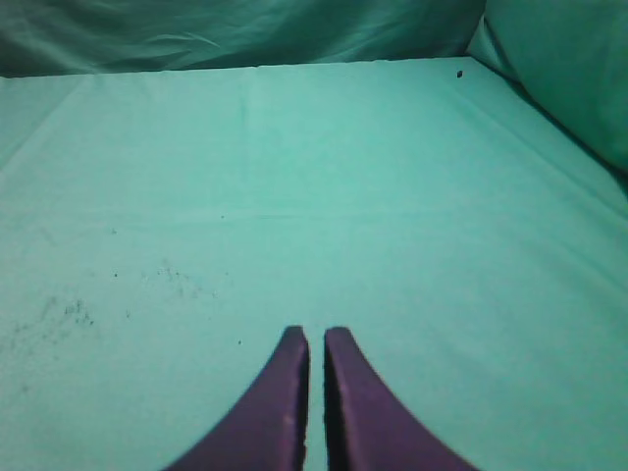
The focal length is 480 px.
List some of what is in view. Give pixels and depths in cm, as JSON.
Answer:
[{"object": "curtain", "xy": [559, 69], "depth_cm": 47.6}]

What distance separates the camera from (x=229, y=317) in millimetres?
314

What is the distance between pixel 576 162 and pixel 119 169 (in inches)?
16.74

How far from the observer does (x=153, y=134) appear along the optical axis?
20.57 inches

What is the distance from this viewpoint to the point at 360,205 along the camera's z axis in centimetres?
40.4

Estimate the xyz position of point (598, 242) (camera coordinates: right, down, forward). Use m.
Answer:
(0.203, 0.018, 0.350)

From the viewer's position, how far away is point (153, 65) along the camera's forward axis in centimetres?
70.6

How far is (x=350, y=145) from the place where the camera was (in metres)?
0.484

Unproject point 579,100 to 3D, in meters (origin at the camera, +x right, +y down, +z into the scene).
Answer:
(0.243, -0.109, 0.449)

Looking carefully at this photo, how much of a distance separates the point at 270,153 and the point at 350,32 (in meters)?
0.288

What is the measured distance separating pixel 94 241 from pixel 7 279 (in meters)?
0.063

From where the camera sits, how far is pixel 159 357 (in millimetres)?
290

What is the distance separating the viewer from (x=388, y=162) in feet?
1.493

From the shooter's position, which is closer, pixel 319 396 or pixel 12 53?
pixel 319 396

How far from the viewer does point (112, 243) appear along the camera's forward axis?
37.8cm

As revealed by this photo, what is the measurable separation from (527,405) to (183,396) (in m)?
0.186

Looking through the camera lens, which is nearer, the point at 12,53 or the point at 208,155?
the point at 208,155

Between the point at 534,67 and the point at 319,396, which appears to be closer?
the point at 319,396
